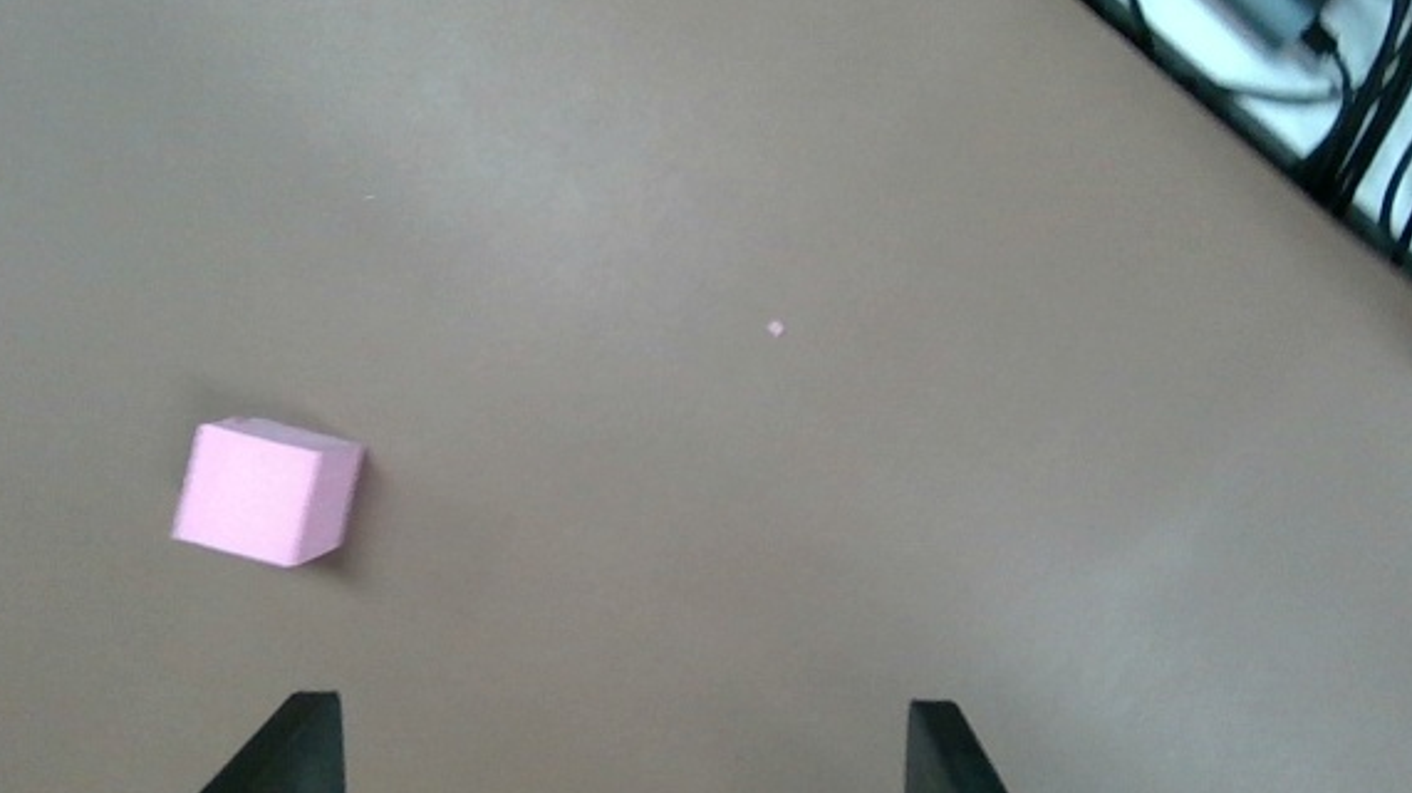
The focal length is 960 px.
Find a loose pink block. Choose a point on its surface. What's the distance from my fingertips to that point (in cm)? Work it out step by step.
Where the fingertips would meet: at (626, 750), depth ≈ 16.4 cm
Loose pink block: at (263, 494), depth ≈ 47.4 cm
Ahead = object depth - fingertip depth = 47.4 - 16.4 = 31.0 cm
Right of the fingertips ≈ -19.9 cm
Down from the fingertips ≈ -0.9 cm
Distance = sqrt(ahead^2 + right^2 + down^2) = sqrt(31.0^2 + (-19.9)^2 + (-0.9)^2) = 36.8 cm
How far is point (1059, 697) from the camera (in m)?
0.516
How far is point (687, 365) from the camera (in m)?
0.524
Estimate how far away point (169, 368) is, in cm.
53.5
